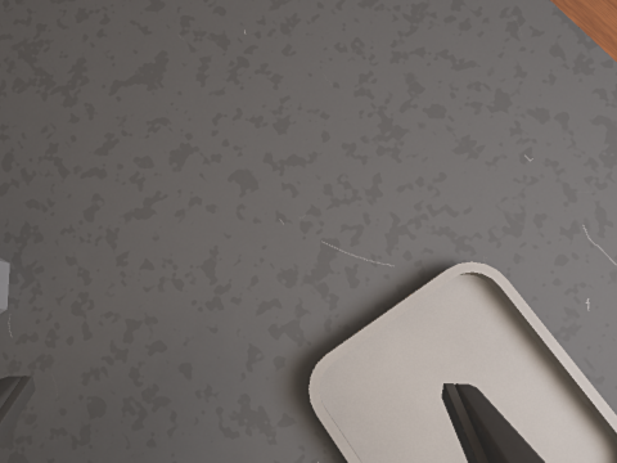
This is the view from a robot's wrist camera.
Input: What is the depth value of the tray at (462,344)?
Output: around 23.6 cm
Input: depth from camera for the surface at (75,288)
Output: around 24.6 cm
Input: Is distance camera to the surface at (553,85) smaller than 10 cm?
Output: no
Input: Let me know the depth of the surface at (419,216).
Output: around 25.0 cm
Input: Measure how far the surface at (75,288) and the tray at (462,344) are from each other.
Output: around 17.9 cm
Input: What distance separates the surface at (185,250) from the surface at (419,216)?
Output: around 11.0 cm
